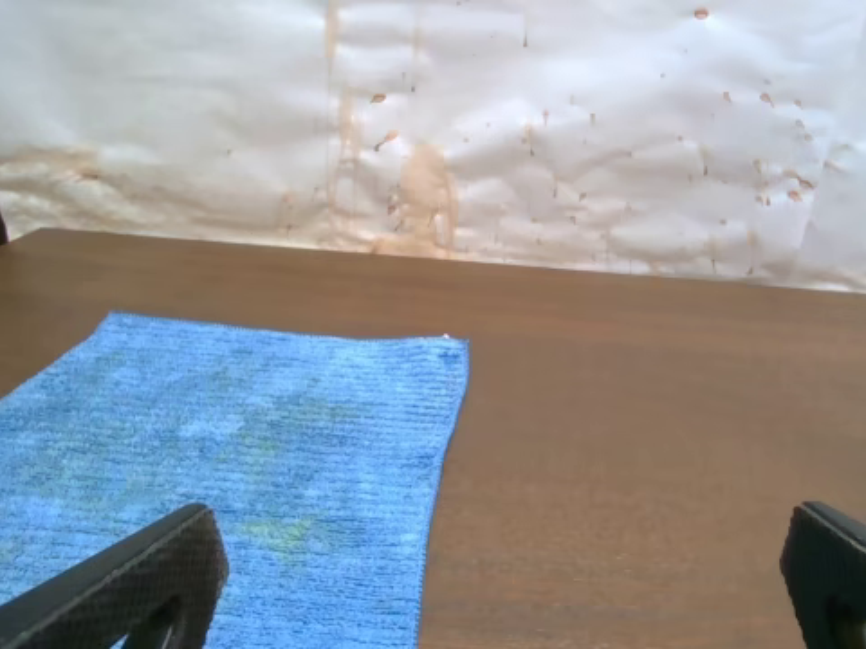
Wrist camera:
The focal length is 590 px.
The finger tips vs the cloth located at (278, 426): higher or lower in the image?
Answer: Lower
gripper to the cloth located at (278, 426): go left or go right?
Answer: Left
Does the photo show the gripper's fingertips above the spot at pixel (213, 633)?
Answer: Yes
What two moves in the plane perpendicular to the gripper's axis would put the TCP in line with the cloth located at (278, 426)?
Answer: Left: 151 millimetres; down: 150 millimetres
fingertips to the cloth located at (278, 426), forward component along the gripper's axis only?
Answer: ~226 millimetres
